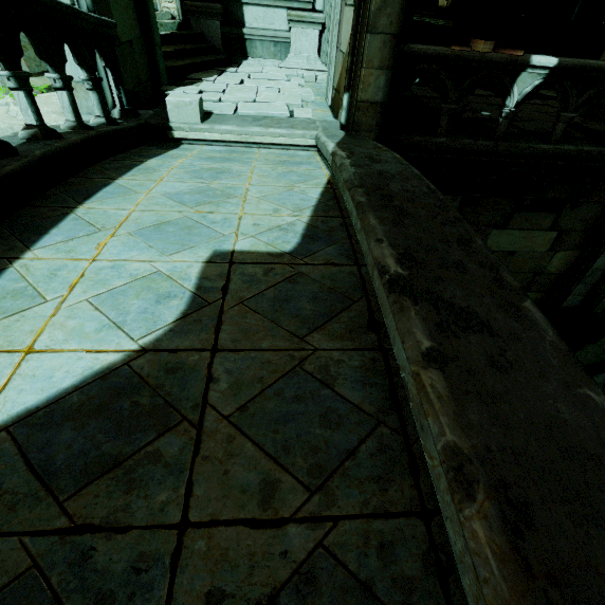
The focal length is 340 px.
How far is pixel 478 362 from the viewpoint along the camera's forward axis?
57.2 inches

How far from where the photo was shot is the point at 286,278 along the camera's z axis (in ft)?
7.49

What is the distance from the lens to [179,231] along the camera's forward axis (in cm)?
267

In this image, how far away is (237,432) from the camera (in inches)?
59.7

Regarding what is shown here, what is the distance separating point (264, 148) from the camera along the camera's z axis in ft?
18.0

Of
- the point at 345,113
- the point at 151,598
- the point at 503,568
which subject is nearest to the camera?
the point at 503,568

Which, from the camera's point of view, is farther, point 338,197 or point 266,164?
point 266,164

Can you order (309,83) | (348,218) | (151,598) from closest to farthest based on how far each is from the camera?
(151,598) → (348,218) → (309,83)

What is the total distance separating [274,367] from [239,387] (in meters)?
0.20

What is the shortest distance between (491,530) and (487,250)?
1.60 m

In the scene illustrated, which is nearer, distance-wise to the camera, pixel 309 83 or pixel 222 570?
pixel 222 570

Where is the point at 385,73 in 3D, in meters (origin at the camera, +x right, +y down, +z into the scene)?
(1.21, -3.33, 4.75)

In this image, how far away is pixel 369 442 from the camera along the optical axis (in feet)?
4.96

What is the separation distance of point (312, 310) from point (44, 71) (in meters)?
8.66

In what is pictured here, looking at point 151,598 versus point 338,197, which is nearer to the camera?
point 151,598

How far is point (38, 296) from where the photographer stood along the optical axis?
203 centimetres

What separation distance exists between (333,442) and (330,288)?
3.34 feet

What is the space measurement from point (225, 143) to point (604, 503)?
19.2 ft

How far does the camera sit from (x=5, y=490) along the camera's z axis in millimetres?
1319

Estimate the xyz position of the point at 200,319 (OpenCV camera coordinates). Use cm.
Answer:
(-58, 10, 196)

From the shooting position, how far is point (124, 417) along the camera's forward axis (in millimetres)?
1535

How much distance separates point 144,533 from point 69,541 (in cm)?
25

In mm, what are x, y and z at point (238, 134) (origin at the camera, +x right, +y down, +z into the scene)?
(-1000, -2642, 5237)
